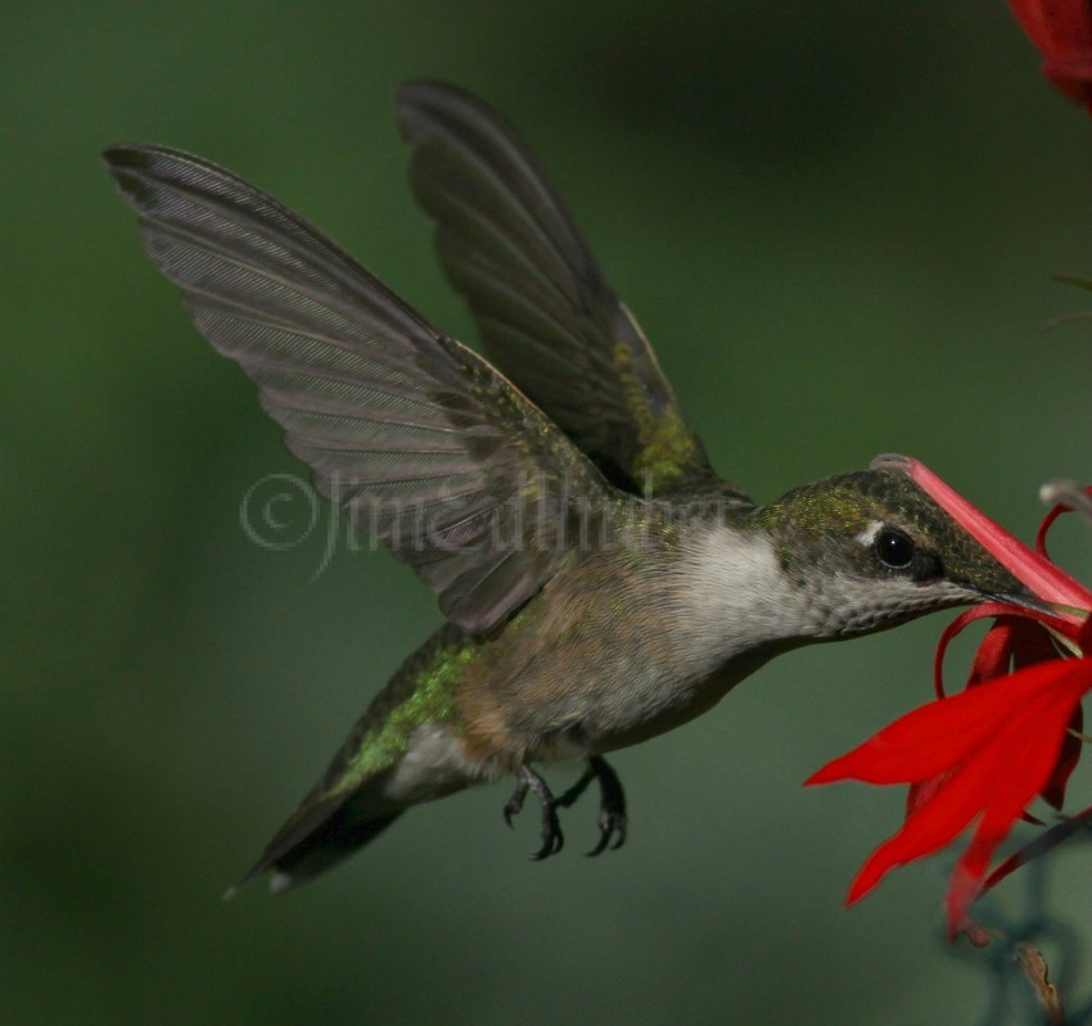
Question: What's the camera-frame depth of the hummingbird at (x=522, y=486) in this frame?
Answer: Close to 174 millimetres.

